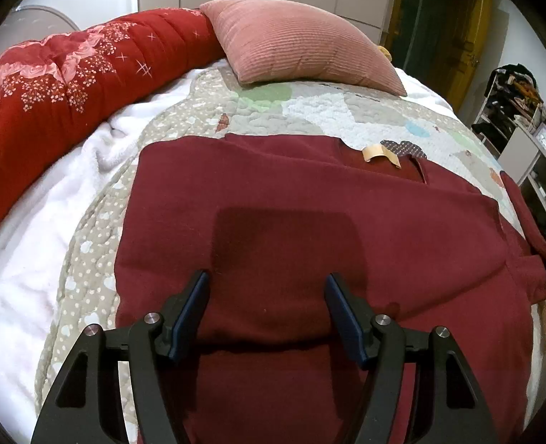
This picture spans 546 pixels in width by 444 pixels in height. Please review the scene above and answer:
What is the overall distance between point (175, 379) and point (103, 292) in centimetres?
7.4

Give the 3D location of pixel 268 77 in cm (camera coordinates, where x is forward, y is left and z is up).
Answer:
(27.5, 0.6, 21.2)

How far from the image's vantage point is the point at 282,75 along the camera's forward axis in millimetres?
286

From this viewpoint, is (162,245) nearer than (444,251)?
Yes

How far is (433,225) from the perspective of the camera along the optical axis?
150 mm

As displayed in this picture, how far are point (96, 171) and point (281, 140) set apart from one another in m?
0.184

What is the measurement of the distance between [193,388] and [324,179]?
0.156 metres

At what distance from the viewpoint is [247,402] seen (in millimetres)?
82

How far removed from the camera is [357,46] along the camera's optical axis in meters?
0.297

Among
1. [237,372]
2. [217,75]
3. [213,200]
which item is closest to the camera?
[237,372]

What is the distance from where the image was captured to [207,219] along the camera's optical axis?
0.394ft

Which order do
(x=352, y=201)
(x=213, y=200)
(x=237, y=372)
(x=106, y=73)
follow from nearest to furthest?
(x=237, y=372)
(x=213, y=200)
(x=352, y=201)
(x=106, y=73)

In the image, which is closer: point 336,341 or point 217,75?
point 336,341

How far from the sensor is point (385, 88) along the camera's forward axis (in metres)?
0.379

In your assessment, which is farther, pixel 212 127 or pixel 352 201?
pixel 212 127

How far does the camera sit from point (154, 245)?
10.7cm

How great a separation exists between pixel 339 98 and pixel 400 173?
0.175 meters

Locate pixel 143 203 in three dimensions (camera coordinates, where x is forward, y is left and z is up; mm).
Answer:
(119, 80, 11)

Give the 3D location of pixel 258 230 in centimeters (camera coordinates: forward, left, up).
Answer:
(12.4, 0.8, -0.5)

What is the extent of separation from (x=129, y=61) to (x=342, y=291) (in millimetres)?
392

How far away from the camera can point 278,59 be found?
0.834ft

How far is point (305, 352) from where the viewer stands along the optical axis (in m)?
0.102

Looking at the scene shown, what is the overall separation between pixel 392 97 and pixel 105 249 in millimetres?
543
